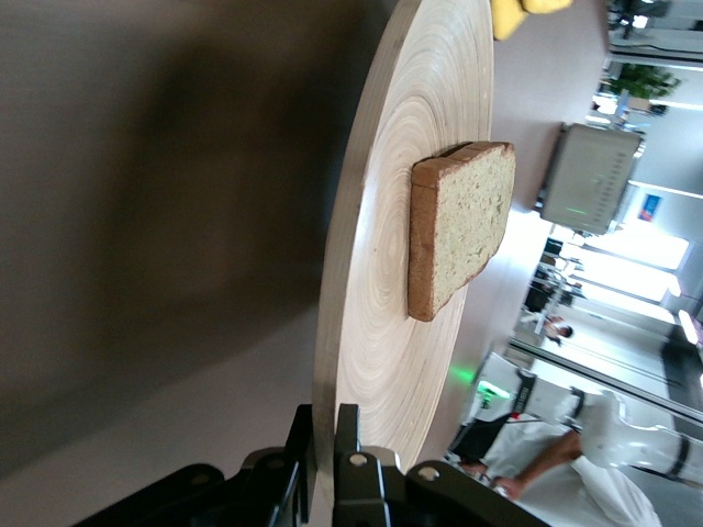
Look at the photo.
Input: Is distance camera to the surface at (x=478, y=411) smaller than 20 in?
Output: No
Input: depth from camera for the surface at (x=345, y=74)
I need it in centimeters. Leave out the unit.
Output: 21.0
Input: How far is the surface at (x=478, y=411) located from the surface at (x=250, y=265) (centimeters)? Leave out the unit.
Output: 116.7
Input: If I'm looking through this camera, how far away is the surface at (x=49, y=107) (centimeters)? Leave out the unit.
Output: 10.8
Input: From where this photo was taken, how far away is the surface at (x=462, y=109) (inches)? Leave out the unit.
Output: 9.0
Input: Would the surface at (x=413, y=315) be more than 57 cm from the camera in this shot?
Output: No
